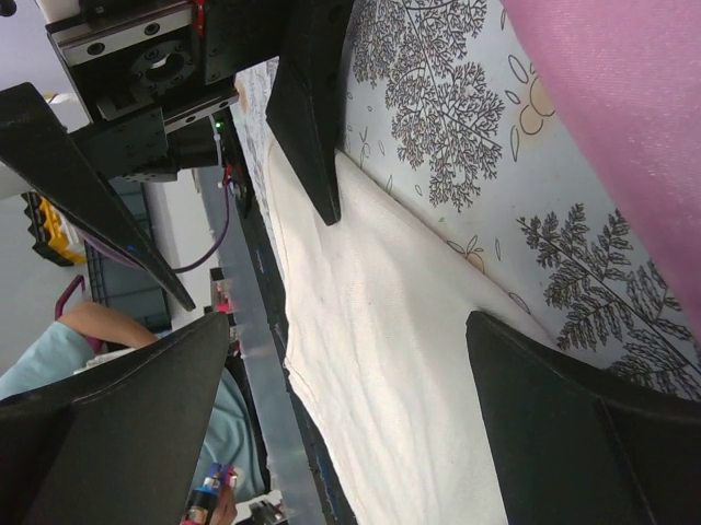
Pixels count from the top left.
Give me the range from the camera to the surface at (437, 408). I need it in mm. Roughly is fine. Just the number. 183
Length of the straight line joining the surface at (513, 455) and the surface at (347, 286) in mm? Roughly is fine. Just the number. 151
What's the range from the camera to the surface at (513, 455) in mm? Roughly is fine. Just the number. 107
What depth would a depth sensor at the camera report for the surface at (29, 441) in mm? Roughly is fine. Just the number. 58
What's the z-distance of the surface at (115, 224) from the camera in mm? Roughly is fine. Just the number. 171
